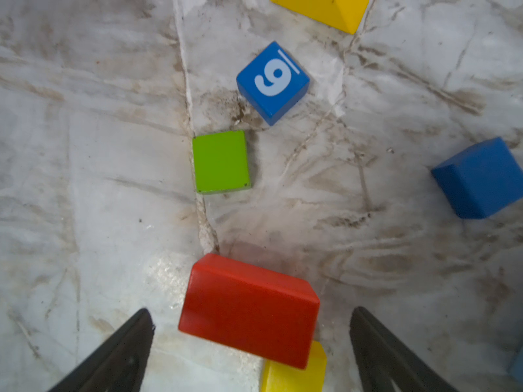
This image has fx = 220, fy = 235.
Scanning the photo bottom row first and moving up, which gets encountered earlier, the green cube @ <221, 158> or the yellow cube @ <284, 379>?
the yellow cube
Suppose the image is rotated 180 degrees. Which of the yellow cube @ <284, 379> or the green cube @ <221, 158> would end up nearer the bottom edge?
the green cube
